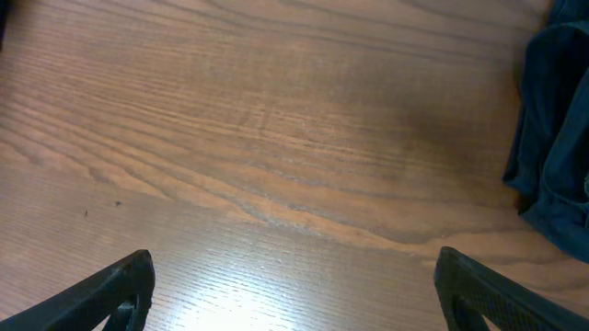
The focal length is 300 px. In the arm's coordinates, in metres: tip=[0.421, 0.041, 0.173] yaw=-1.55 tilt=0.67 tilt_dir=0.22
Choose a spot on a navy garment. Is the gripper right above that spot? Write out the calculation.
Navy garment: at (547, 174)
Where the gripper would land: (322, 246)
Gap right in the picture: about 0.181 m
Gap up in the picture: about 0.060 m
Picture right, in the arm's axes = (cos(yaw), sin(yaw)) = (cos(-1.55), sin(-1.55)) = (0.021, -1.000)
Picture up, in the arm's axes = (-sin(yaw), cos(yaw)) = (1.000, 0.021)
Move = gap right * picture right + gap up * picture up = 0.181 * (0.021, -1.000) + 0.060 * (1.000, 0.021) = (0.064, -0.180) m
Target = tip + move = (0.421, 0.041) + (0.064, -0.180) = (0.485, -0.139) m
Length of the move = sqrt(0.064^2 + (-0.180)^2) = 0.191 m
Lined up (within 0.02 m)? 0.191 >= 0.02, so no
